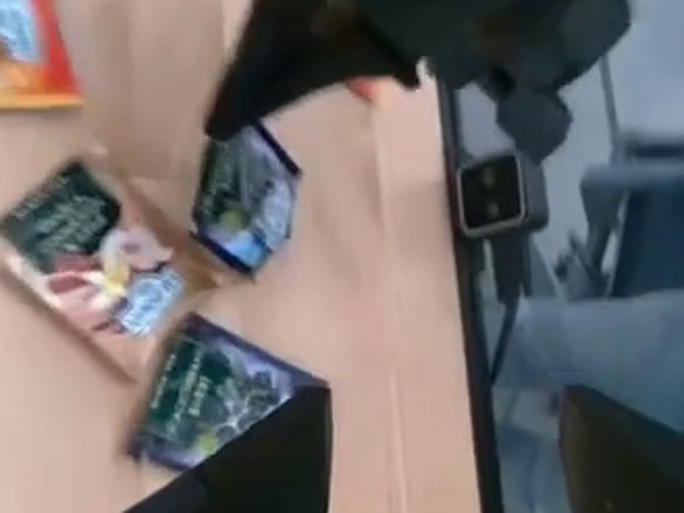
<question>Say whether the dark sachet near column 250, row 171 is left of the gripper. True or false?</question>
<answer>True</answer>
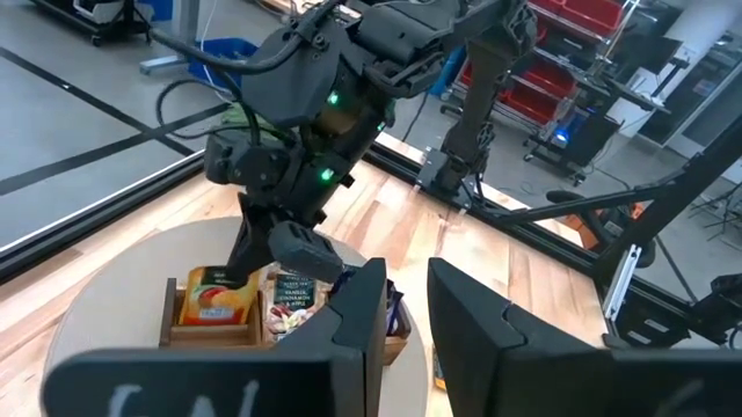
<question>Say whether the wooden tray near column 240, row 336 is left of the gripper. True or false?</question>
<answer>True</answer>
